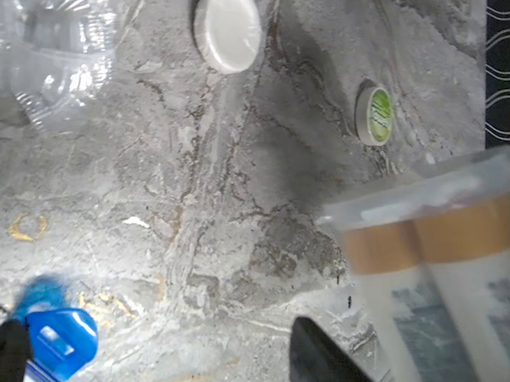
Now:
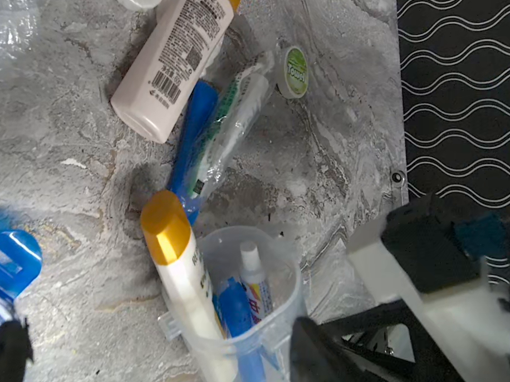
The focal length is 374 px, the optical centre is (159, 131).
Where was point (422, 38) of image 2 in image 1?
out of view
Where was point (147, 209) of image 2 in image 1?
moved
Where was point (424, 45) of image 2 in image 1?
out of view
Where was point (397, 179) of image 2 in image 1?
hidden
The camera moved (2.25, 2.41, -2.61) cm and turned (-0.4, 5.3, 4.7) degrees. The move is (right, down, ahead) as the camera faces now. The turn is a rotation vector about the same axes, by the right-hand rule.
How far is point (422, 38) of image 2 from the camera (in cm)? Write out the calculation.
Match in image 1: out of view, so can't triangulate
Depth ~ 59.8 cm
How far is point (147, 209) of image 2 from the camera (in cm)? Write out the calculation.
Match in image 1: it moved, so can't triangulate
Depth ~ 20.6 cm
